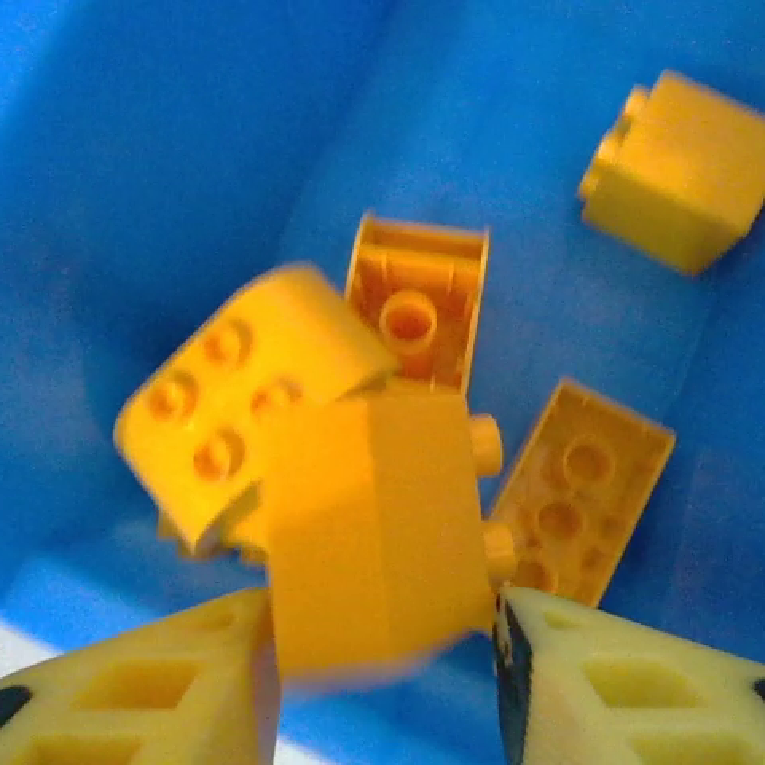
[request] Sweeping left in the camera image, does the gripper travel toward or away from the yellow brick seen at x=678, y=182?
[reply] away from
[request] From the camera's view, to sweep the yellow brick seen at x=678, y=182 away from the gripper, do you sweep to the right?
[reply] yes
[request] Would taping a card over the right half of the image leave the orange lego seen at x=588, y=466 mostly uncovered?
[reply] no
